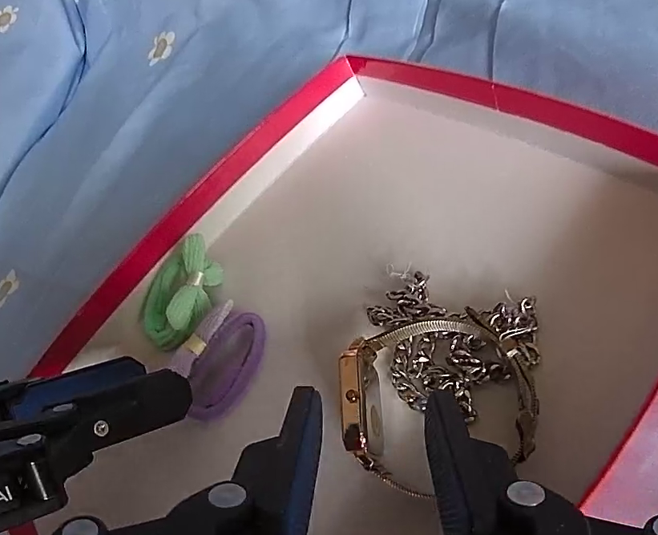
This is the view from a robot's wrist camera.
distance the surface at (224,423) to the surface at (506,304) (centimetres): 11
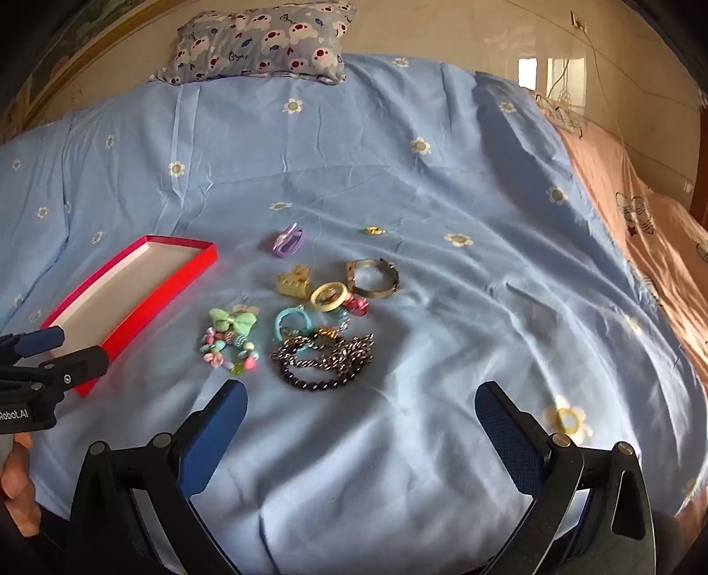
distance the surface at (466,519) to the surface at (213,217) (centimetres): 55
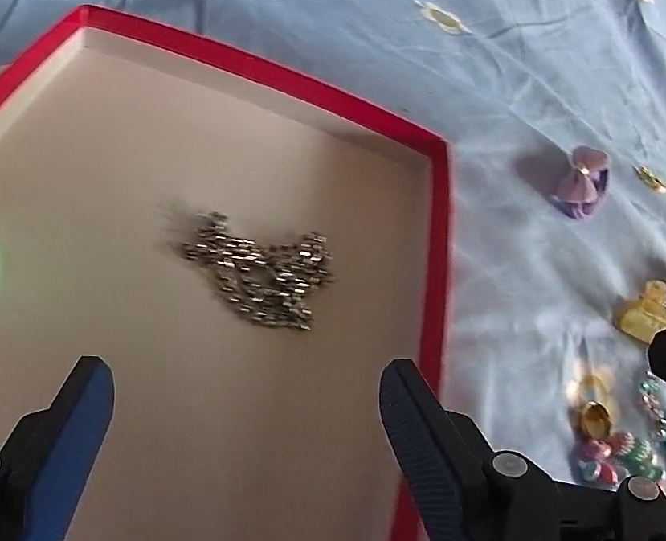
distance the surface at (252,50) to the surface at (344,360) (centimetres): 19
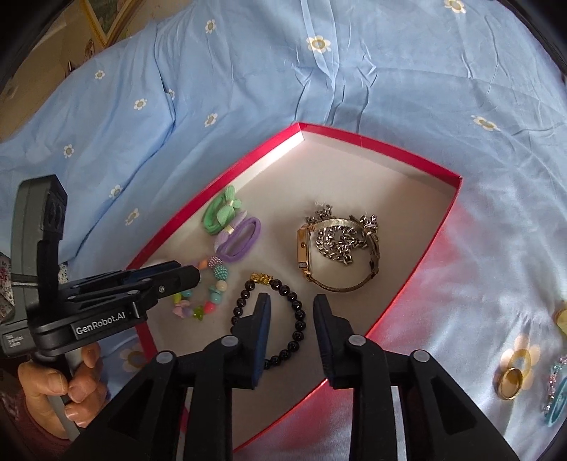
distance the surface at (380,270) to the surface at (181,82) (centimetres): 74
